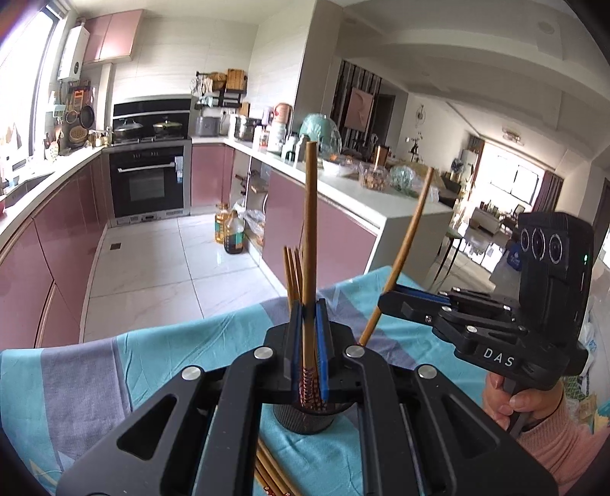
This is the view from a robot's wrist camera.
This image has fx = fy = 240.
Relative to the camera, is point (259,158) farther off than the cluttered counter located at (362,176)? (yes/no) yes
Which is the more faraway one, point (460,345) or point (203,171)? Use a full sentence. Looking at point (460,345) and point (203,171), the one further back is point (203,171).
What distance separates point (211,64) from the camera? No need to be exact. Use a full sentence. The camera sees point (211,64) at a depth of 182 centimeters.
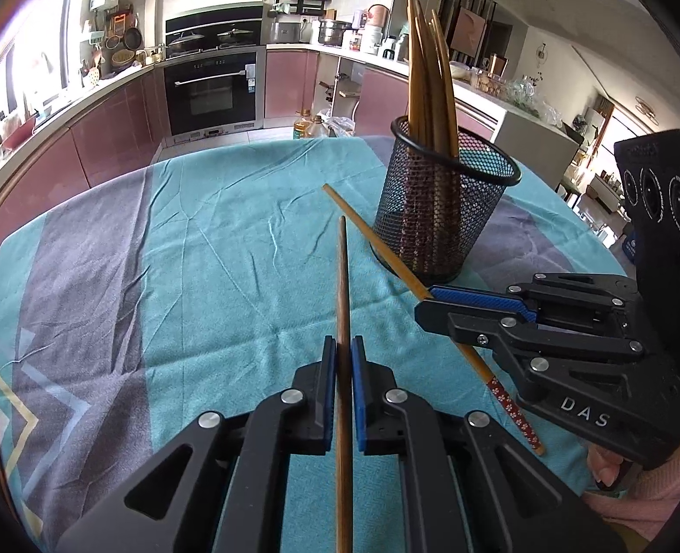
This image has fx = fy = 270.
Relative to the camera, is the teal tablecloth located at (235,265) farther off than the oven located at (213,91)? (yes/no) no
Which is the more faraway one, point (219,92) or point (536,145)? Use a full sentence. Looking at point (219,92) and point (536,145), the one further back is point (219,92).
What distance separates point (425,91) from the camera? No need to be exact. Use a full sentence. The camera sees point (425,91) at a depth of 14 centimeters.
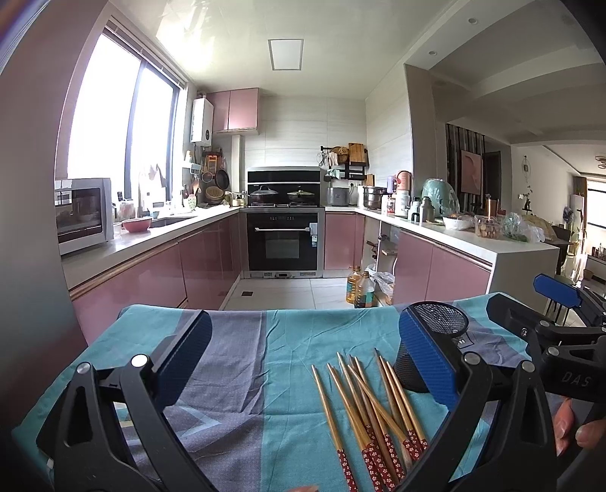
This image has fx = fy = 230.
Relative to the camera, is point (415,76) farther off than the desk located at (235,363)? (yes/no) yes
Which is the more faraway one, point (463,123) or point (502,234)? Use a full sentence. Looking at point (463,123) and point (502,234), the one further back is point (463,123).
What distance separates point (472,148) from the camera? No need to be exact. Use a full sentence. The camera sees point (472,148) at a depth of 287 centimeters.
